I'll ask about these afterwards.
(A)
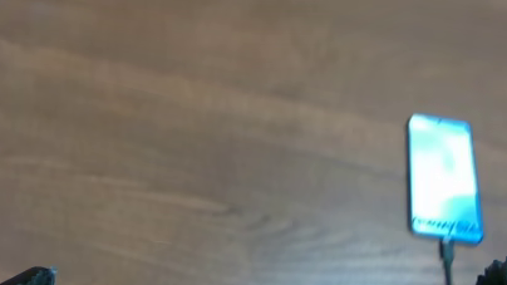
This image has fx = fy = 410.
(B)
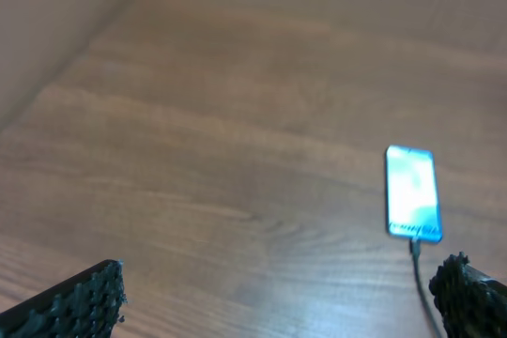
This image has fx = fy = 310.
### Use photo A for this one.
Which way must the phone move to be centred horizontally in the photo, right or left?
left

